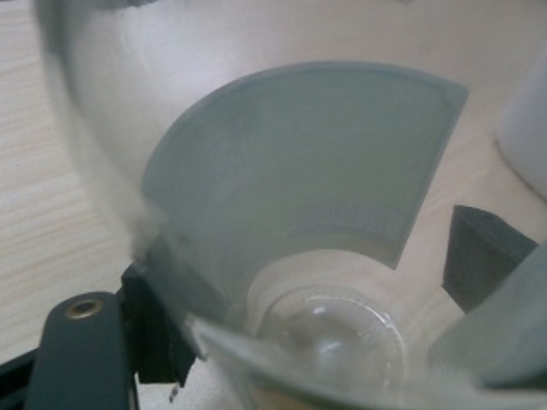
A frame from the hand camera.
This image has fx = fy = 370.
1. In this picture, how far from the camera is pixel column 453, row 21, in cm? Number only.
36.6
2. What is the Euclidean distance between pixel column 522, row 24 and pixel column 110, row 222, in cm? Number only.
44.2
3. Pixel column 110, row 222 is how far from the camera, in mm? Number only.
186
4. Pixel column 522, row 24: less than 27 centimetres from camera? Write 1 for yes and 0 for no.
0
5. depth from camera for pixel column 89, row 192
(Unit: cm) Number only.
19.5
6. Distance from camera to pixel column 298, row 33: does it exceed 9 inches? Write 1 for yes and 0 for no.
1
